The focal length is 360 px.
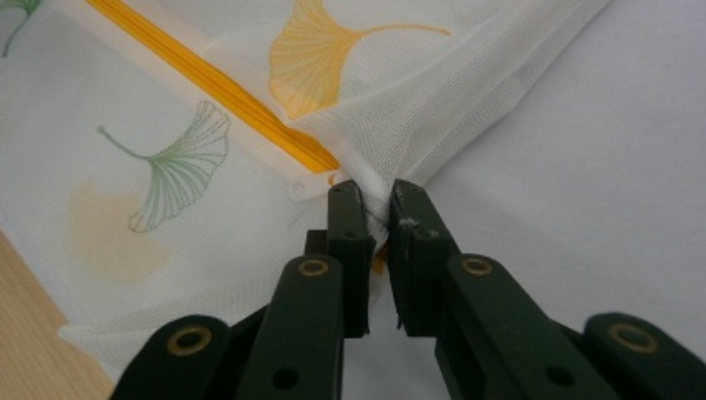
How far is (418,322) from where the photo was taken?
79mm

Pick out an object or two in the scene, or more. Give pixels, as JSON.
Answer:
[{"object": "mesh fabric", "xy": [392, 157]}]

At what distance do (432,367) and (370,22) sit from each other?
12.6cm

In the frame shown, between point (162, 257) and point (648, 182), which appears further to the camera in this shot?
point (162, 257)

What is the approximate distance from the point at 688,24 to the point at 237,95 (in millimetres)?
167

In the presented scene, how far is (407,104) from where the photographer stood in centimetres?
10.6

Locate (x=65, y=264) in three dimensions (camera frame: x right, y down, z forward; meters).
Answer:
(-0.117, 0.026, 0.147)

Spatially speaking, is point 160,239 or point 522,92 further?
point 160,239

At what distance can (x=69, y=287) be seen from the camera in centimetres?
14.4

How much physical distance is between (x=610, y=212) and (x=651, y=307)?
0.029 m

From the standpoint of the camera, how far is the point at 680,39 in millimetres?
125

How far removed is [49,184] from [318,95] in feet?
0.419

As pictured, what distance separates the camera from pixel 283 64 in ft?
0.481

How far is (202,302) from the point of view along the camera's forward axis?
0.115 metres

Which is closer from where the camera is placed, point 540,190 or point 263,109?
point 540,190

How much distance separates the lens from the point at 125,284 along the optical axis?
0.453 feet

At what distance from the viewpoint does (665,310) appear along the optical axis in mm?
102

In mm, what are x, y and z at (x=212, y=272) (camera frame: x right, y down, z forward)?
(-47, 25, 121)
